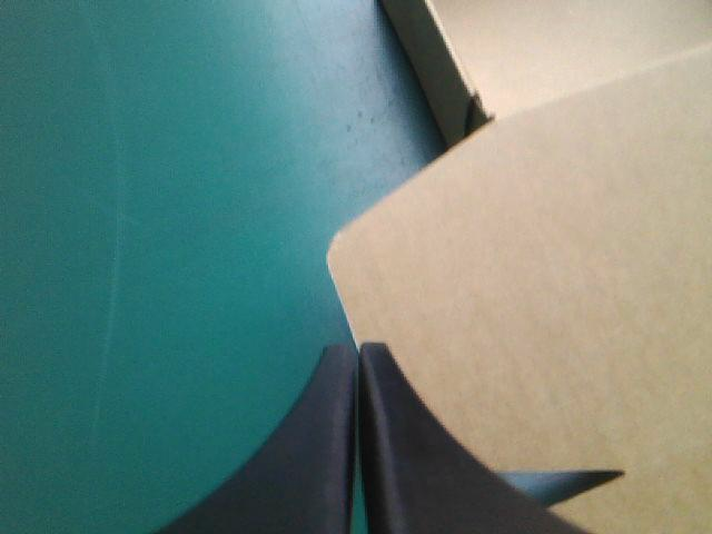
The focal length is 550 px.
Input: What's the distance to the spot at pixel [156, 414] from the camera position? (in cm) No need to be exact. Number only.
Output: 32
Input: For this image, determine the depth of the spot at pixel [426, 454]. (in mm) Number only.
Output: 75
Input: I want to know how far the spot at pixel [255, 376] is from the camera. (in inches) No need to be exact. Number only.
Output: 13
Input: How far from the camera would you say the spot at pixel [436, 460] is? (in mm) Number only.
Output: 74
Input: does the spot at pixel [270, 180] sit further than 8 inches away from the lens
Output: yes
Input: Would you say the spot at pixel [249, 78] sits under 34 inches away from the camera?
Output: yes
